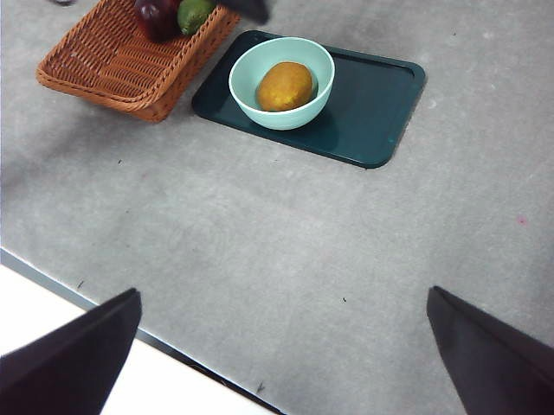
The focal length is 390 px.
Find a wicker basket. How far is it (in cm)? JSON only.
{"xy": [113, 60], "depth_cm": 56.7}
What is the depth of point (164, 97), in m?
0.475
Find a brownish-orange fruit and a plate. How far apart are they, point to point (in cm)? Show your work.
Brownish-orange fruit: at (285, 85), depth ≈ 44.4 cm
Plate: at (372, 104), depth ≈ 47.1 cm
Gap across the image ≈ 10.6 cm
Depth gap = 47.1 − 44.4 = 2.7 cm
Straight-line distance = √(gap across the image² + depth gap²) = √(10.6² + 2.7²) = 10.9 cm
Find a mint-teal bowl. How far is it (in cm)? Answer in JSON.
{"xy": [286, 119], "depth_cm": 42.2}
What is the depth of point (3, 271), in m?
0.432
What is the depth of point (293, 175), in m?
0.442
